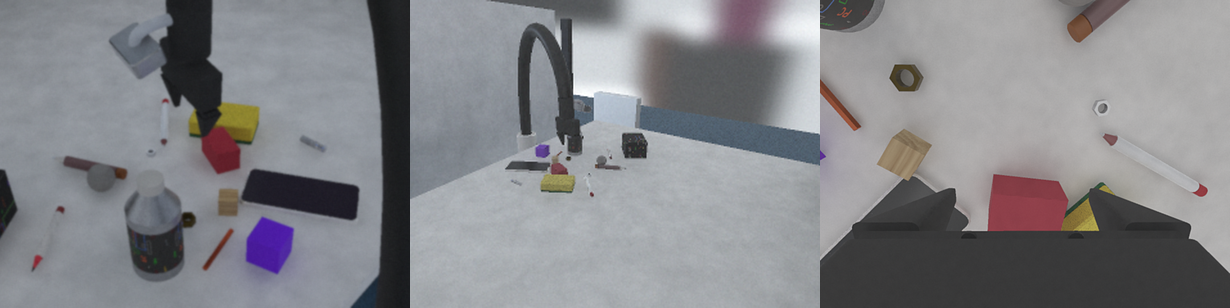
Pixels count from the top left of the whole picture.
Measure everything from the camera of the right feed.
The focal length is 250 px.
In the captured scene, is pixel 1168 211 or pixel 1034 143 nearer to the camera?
pixel 1034 143

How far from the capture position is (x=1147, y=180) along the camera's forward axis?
9.92 inches

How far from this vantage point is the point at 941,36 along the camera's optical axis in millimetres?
188

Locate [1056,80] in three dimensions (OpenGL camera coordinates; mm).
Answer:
(26, 61, -208)

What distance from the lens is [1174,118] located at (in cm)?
23.2

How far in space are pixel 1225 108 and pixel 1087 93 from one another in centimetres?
13.5

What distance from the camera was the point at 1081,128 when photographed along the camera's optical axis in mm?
225

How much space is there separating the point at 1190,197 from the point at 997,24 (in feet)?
0.839

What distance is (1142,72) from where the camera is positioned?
0.214m

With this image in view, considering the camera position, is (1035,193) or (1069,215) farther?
(1069,215)

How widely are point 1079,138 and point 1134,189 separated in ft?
0.273

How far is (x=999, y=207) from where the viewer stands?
20.2 centimetres

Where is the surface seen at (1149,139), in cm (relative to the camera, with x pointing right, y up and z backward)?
(11.8, 1.4, -23.6)

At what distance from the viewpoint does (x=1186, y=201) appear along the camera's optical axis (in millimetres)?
266

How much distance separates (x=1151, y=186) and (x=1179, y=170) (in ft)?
0.105

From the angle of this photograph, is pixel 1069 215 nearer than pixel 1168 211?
Yes

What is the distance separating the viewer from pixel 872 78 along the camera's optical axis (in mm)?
193
